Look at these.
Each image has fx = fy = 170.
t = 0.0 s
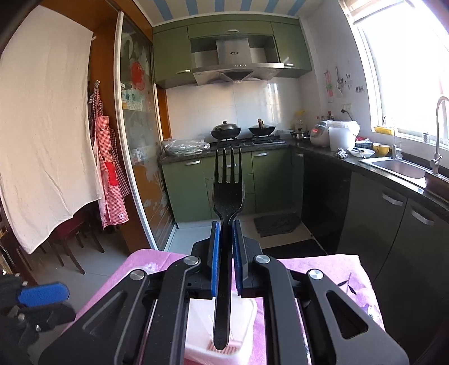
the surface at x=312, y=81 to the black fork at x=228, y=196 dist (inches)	84.4
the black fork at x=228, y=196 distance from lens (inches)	5.3
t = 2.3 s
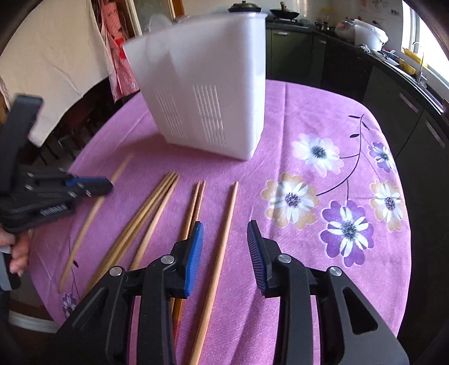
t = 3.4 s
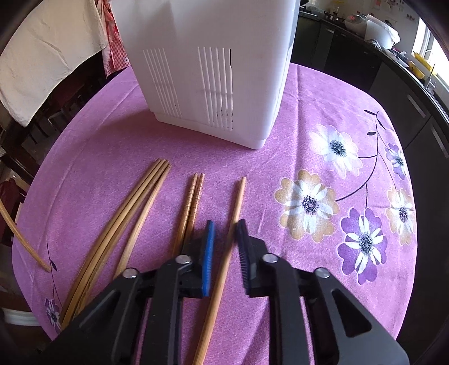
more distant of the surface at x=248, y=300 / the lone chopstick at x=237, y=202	lone chopstick at x=237, y=202
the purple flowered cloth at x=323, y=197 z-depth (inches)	5.4
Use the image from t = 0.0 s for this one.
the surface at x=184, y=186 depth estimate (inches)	67.2
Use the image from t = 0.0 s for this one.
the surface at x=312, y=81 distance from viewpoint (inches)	61.4
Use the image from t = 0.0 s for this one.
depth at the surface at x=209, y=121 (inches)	78.8
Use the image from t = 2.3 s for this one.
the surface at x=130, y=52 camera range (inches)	4.7
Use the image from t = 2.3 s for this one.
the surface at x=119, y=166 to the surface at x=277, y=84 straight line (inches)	13.7
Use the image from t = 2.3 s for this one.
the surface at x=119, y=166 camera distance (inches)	9.2
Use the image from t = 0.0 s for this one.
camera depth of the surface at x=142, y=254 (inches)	16.8
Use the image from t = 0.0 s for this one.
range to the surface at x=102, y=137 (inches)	36.8
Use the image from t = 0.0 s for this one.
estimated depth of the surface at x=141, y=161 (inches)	50.3
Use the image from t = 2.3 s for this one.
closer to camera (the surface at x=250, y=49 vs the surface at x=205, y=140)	surface at x=250, y=49
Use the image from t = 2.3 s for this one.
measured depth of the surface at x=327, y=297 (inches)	2.3
